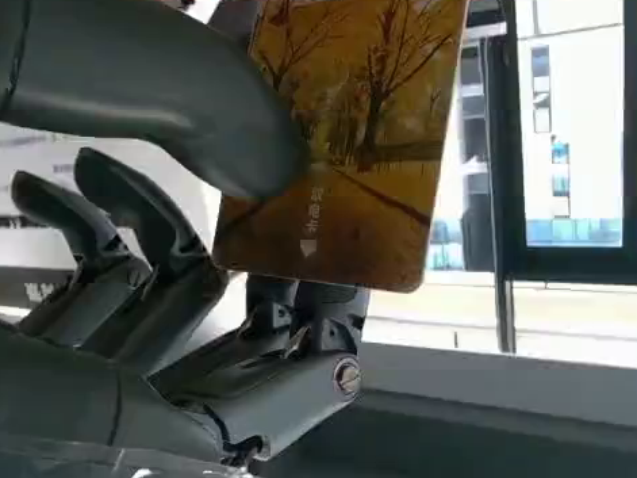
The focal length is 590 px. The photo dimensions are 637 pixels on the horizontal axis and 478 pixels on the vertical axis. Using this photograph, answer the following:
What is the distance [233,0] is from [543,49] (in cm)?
235.4

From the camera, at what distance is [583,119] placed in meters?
2.98

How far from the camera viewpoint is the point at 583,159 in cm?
302.9

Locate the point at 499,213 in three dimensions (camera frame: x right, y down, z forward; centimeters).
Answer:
(99.8, -14.2, 326.6)

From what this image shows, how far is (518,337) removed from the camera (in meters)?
3.58

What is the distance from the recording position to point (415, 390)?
3.36m

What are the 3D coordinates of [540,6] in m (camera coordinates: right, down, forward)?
(1.105, -1.163, 2.949)

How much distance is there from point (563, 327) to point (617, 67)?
1470 mm

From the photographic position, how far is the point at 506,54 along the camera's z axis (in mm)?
3076

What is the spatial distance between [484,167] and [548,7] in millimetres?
863

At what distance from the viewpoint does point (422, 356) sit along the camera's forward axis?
10.817 feet

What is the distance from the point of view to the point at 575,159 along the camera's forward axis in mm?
3048

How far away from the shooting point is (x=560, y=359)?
2960 millimetres

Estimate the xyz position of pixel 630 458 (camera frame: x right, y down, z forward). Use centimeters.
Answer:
(145.6, 102.4, 274.6)

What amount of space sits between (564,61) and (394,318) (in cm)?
186.4

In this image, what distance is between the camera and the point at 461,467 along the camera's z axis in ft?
10.43

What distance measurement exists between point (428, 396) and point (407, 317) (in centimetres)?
65.5

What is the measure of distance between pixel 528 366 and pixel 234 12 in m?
2.58
